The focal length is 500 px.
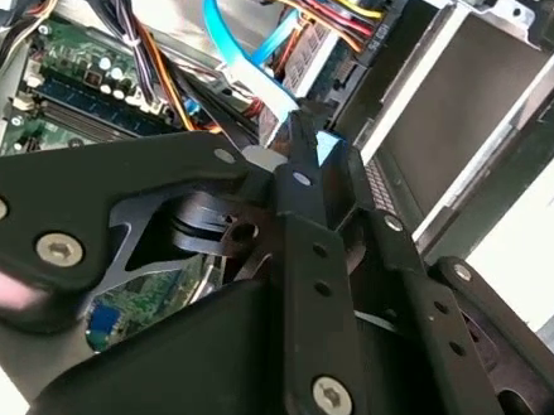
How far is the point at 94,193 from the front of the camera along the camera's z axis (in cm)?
8.2

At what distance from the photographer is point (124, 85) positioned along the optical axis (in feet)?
1.118

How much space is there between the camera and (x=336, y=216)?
0.133 m

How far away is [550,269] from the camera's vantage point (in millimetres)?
467

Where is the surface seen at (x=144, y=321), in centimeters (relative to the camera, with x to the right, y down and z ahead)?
(-12.2, 10.5, 46.5)

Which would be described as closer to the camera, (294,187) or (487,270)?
(294,187)

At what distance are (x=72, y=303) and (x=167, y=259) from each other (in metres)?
0.038

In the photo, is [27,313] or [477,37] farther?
[477,37]

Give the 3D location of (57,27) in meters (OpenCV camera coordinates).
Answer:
(-0.145, -0.120, 0.325)

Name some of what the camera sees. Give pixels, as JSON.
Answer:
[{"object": "light-blue flat cable", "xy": [215, 18]}]

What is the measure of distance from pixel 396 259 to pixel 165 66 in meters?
0.222

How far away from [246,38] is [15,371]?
316 mm

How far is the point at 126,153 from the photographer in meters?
0.096

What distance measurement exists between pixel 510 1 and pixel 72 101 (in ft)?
0.883

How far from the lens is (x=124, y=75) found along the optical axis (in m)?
0.339

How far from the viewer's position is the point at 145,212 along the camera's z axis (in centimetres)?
9.2

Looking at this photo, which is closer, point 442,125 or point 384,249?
point 384,249

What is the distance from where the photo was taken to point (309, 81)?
21.3 centimetres
